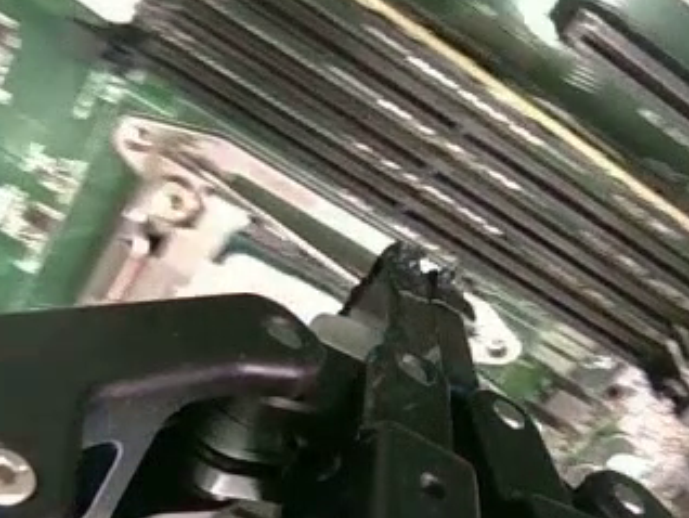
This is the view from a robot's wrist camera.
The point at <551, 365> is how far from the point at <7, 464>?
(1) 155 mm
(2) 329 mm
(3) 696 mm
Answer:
1
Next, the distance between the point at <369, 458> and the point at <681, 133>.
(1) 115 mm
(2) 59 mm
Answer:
1
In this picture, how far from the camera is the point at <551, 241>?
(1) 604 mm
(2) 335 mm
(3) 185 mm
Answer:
3
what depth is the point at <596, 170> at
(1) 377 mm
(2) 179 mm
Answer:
2
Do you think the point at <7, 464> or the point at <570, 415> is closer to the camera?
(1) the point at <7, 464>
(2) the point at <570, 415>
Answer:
1
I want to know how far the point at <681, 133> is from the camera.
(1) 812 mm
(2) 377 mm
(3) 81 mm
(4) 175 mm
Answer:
4
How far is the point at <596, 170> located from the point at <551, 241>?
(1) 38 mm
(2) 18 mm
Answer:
2
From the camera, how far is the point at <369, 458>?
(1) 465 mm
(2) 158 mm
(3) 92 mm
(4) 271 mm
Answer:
3
